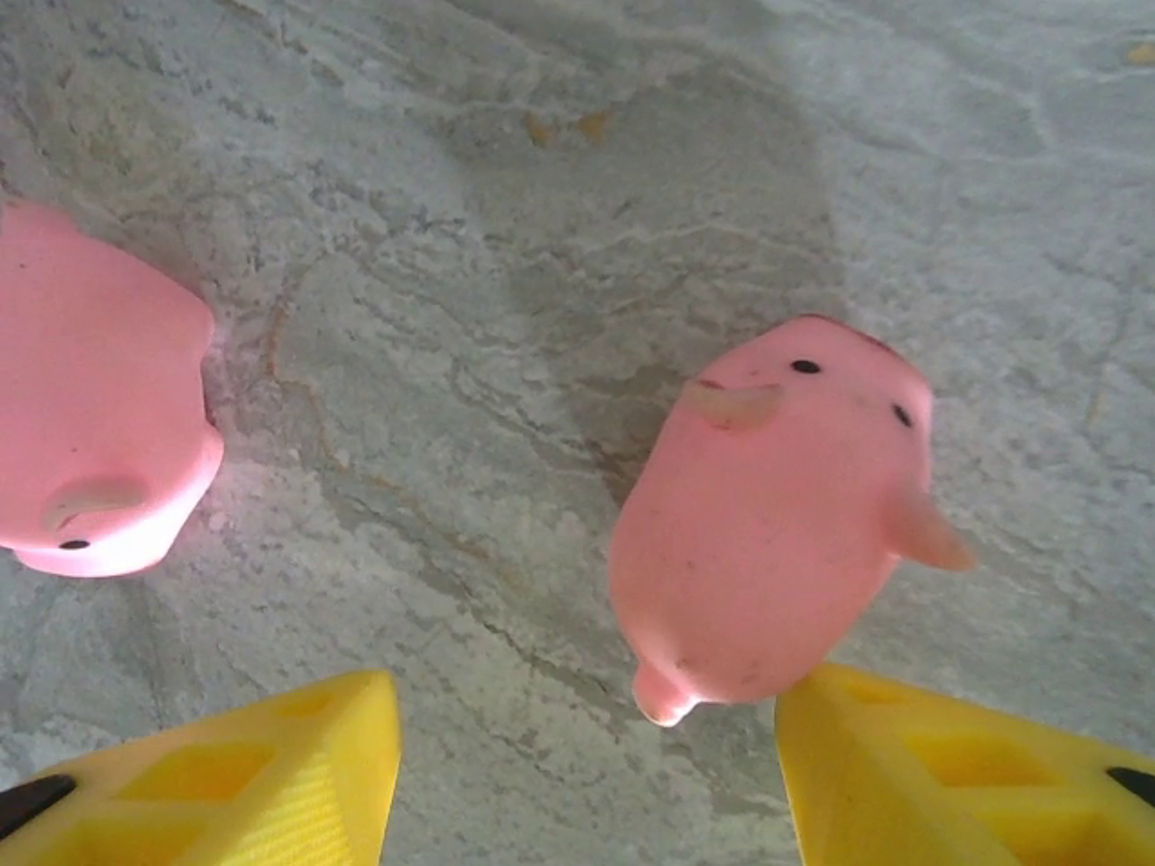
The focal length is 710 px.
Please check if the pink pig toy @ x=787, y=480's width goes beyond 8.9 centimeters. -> nope
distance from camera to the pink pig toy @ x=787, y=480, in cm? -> about 7.5 centimeters
